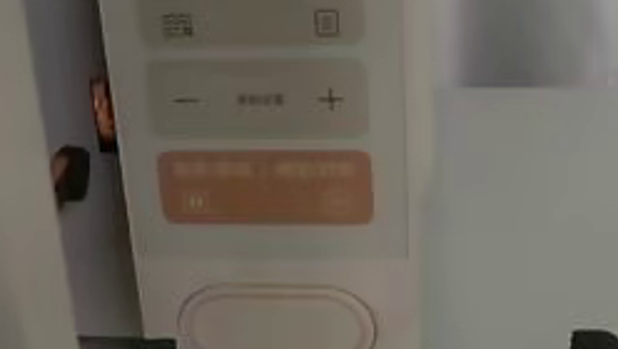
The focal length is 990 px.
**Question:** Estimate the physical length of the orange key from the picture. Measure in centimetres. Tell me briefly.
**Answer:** Roughly 5.9 cm.

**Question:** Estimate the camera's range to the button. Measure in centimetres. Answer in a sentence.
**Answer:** It's 28.6 cm away.

